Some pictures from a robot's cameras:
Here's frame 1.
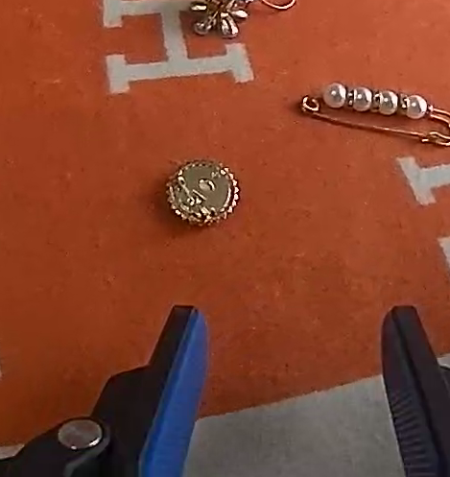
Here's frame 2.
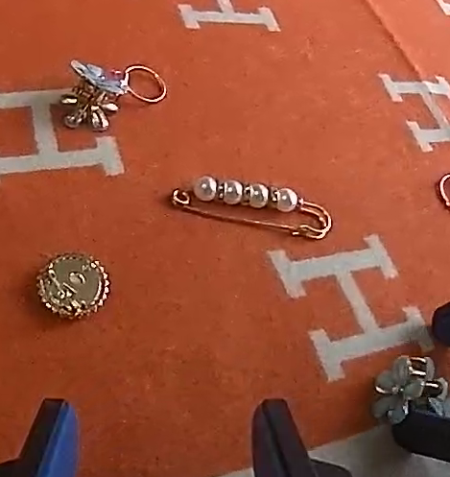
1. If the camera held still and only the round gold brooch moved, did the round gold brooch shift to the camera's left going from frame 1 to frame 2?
Yes.
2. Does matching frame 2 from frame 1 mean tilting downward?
No.
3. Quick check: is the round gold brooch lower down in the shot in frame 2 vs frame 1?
Yes.
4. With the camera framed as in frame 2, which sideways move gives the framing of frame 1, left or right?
Left.
